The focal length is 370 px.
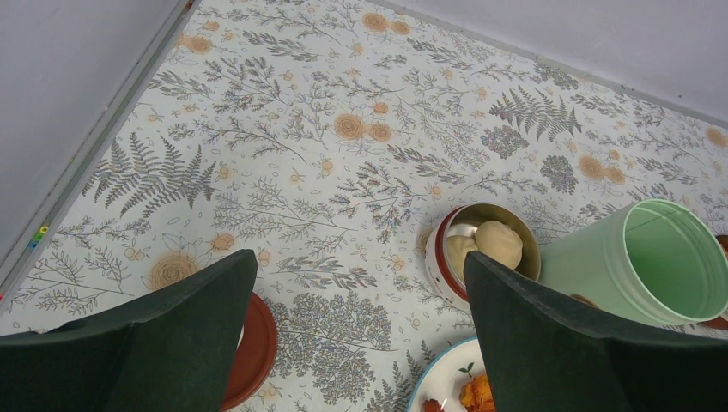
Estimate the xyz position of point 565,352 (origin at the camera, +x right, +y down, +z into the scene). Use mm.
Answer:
(41, 29, 75)

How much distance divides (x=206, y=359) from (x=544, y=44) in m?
0.690

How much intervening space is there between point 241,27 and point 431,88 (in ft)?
0.905

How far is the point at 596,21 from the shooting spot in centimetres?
56.1

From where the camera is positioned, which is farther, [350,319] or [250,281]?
[350,319]

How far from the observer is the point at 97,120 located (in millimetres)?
439

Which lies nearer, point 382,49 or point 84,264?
point 84,264

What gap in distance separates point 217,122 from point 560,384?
1.451 feet

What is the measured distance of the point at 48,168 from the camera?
1.294ft

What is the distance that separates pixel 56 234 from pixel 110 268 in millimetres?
63

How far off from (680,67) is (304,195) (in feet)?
2.125

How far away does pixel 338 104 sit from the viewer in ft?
1.585

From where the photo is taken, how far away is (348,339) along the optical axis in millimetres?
370

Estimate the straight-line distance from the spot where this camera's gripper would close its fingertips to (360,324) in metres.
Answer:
0.249

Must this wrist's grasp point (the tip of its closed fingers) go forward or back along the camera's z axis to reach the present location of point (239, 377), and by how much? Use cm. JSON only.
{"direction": "forward", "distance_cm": 18.0}

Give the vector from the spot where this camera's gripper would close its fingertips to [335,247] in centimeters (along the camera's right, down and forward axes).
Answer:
(-3.1, 2.2, 25.6)

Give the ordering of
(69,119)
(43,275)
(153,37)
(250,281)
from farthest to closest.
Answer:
(153,37)
(69,119)
(43,275)
(250,281)

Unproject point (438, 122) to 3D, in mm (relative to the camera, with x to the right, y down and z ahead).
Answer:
(99, -120, 506)

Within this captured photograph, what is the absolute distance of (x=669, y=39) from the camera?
22.05 inches

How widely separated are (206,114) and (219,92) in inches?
1.44

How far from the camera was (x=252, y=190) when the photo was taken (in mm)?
411

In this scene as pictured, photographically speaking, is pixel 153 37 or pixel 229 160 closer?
pixel 229 160

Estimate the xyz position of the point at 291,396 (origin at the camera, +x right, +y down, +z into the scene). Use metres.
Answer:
(-0.069, 0.173, 0.340)

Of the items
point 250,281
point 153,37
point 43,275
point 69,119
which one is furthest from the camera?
point 153,37

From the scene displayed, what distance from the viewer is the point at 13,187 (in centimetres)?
35.8

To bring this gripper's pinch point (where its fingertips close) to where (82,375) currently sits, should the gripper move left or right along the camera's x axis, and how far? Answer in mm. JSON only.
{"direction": "left", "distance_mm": 43}

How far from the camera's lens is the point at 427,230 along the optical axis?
437mm
